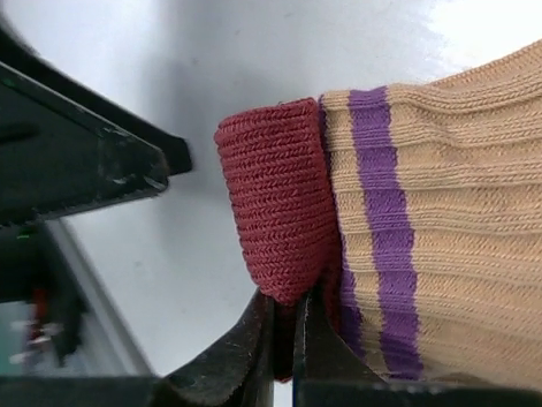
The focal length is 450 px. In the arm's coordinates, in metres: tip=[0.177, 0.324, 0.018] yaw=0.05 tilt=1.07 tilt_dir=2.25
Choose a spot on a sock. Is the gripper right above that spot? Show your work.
Sock: at (498, 188)
Where the gripper would land: (291, 297)
Gap right in the image ≈ 0.066 m
Gap up in the image ≈ 0.035 m
Image right, in the arm's axes = (cos(yaw), sin(yaw)) = (cos(0.05), sin(0.05)) = (0.999, 0.050)
Image up, in the arm's axes = (-sin(yaw), cos(yaw)) = (-0.050, 0.999)
Move = gap right × image right + gap up × image up = 0.066 × (0.999, 0.050) + 0.035 × (-0.050, 0.999) = (0.064, 0.038) m
Goal = tip + move = (0.177, 0.324) + (0.064, 0.038) = (0.241, 0.362) m
Length of the move = √(0.064² + 0.038²) = 0.074 m
Lined up (within 0.02 m)? 0.074 ≥ 0.02, so no
